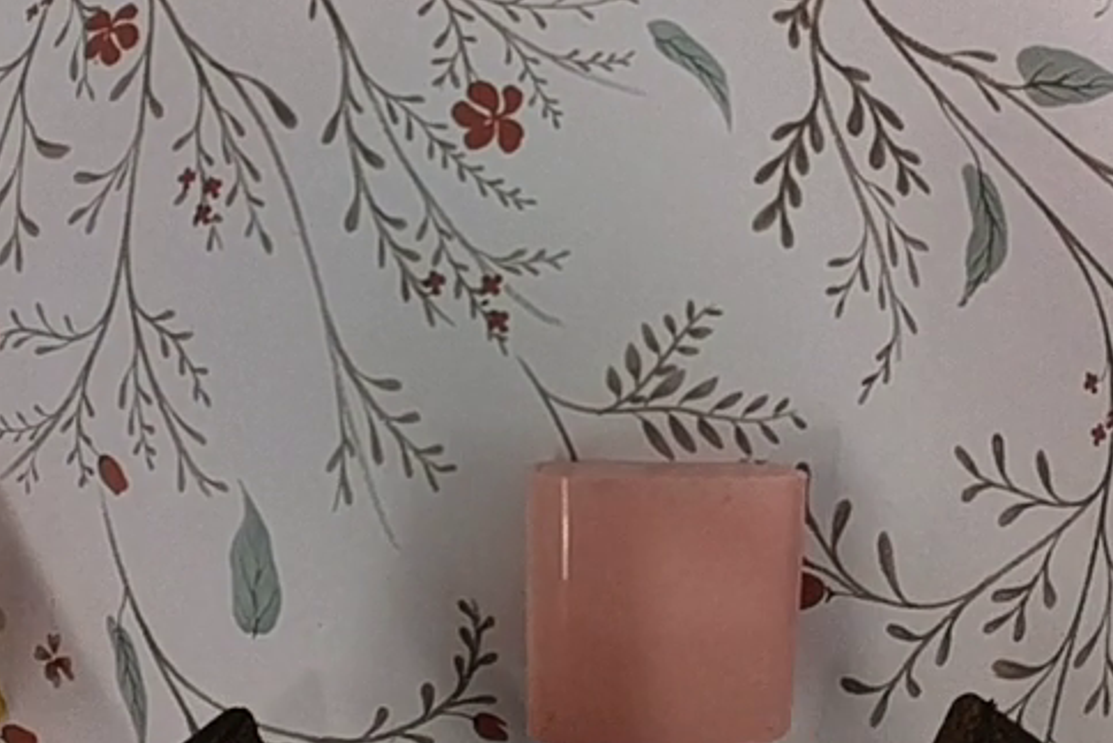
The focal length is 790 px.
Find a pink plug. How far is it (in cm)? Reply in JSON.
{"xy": [663, 601], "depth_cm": 10.7}
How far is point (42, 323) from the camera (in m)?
0.13
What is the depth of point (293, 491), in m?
0.13
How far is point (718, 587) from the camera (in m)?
0.11
